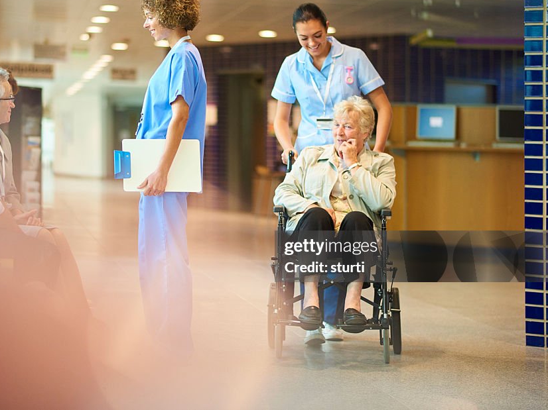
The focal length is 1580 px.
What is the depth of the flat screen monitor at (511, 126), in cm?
1543.7
